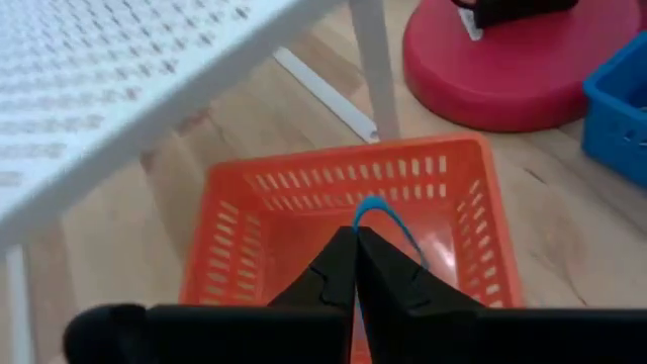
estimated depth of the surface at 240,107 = 29.9cm.
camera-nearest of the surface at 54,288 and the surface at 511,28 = The surface at 511,28.
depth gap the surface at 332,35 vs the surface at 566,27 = 10.1cm.
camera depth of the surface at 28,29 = 17.3cm.
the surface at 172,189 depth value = 27.8cm.
